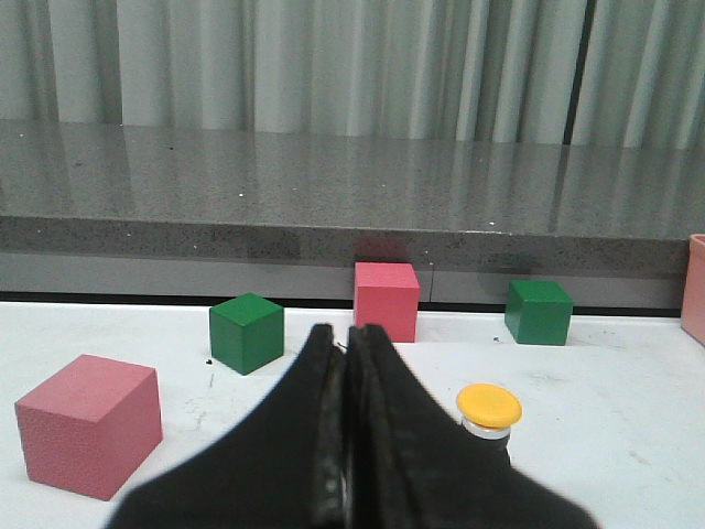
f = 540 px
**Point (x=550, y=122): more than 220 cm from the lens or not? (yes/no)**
no

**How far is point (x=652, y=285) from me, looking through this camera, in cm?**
60.5 cm

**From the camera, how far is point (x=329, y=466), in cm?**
6.6 cm

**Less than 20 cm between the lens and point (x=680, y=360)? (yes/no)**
no

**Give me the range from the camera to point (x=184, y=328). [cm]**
54.3 cm

